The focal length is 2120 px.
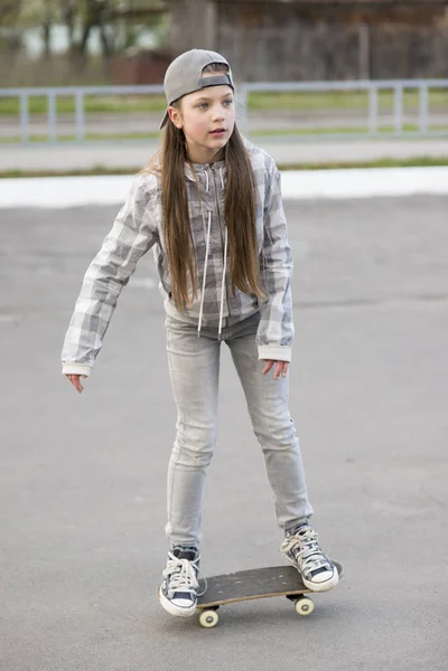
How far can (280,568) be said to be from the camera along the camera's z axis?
6566mm

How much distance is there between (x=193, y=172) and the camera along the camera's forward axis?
602cm

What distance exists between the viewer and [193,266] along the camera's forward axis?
6040 millimetres

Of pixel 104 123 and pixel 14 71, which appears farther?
pixel 14 71

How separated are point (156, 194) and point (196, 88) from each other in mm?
326

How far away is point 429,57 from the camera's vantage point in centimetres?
6335

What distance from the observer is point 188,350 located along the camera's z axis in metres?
6.23

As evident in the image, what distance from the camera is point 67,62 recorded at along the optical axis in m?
58.0

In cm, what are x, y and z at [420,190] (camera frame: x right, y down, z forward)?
(229, -169, 2477)

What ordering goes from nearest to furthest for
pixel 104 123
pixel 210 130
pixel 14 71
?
pixel 210 130
pixel 104 123
pixel 14 71

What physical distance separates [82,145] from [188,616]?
90.6 ft

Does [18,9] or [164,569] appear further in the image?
[18,9]

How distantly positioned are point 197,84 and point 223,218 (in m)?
0.41

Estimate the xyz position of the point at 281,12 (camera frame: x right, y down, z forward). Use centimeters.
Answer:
(168, -939, 6171)

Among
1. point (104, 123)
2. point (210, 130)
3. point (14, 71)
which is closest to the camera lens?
point (210, 130)

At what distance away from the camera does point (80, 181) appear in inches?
1034

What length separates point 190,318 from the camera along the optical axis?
6.17m

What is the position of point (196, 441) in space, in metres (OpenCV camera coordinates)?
(-0.08, 0.31, 6.25)

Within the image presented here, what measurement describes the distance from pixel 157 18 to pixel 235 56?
2.48 metres

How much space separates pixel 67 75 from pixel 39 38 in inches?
60.6

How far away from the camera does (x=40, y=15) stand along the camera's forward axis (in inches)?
2313

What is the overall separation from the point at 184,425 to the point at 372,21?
2289 inches
